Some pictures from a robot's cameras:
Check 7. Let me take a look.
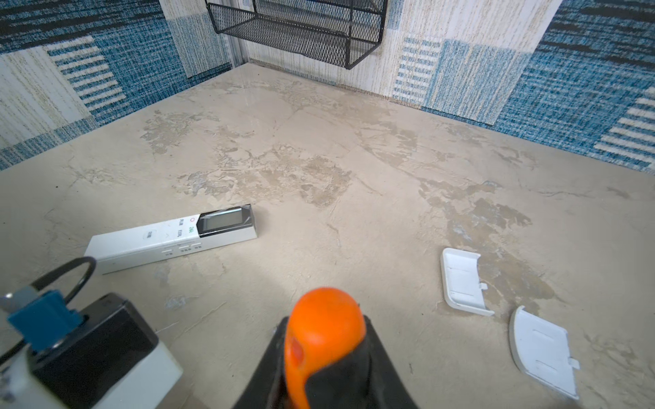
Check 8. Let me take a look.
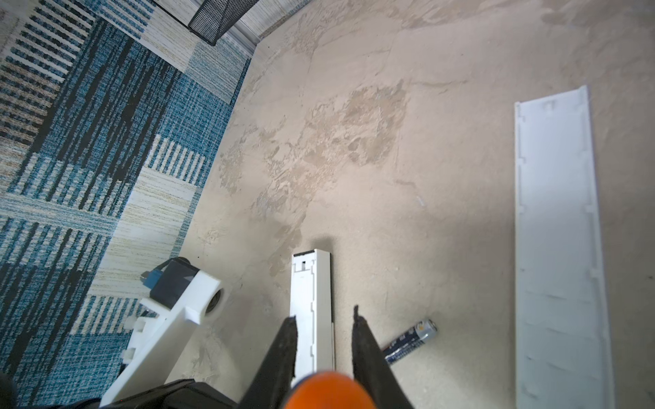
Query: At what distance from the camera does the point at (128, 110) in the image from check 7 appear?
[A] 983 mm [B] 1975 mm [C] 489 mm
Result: C
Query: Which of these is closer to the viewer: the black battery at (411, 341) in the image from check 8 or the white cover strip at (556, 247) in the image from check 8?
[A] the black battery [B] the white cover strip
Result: B
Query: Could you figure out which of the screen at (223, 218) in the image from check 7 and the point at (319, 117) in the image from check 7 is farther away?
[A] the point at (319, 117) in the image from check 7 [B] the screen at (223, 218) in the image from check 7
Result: A
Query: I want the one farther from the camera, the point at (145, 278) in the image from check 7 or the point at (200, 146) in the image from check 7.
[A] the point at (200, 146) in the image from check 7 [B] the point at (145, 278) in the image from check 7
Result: A
